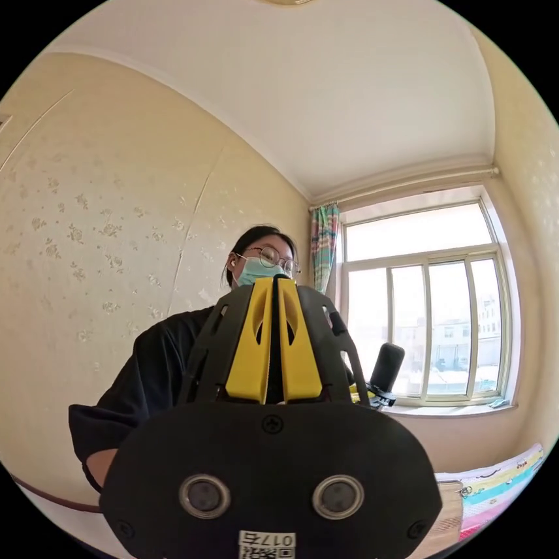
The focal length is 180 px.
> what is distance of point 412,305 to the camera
Approximately 1.4m
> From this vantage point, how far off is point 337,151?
Approximately 1.4m
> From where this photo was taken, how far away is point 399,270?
Approximately 1.6m
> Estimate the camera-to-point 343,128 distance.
Approximately 1.1m
